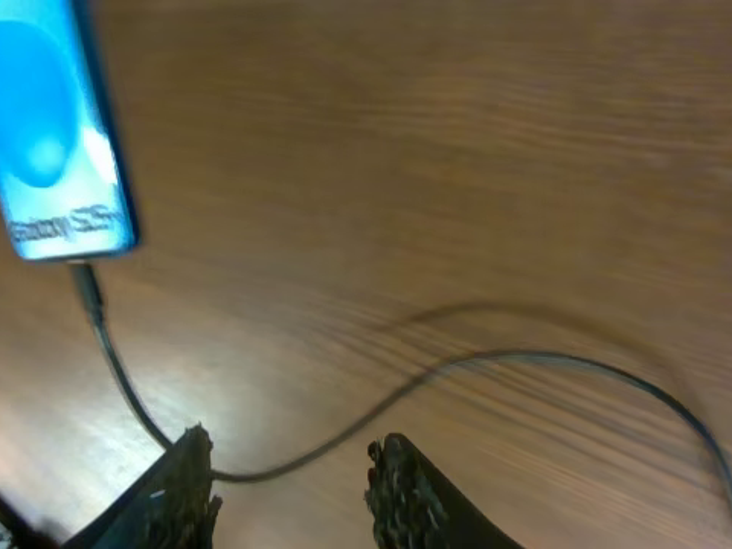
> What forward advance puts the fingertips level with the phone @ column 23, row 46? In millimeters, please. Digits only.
109
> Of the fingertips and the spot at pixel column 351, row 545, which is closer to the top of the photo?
the fingertips
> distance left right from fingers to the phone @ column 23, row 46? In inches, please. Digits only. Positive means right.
-3.7
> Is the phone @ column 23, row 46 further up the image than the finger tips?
yes
